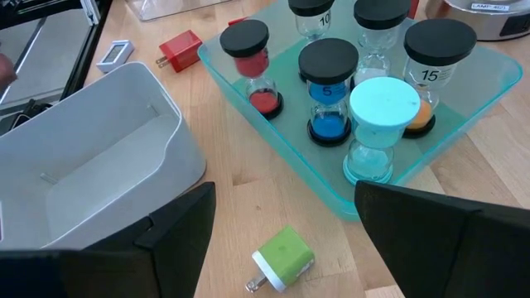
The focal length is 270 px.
Q1. Suppose the mint tray near x=489, y=73 gets flicked horizontally so it crosses the whole picture before leaving. Does it go right or left?
A1. left

Q2. Turning the image 90 degrees clockwise, in which half would the mint tray near x=489, y=73 land, bottom or top?
A2. bottom

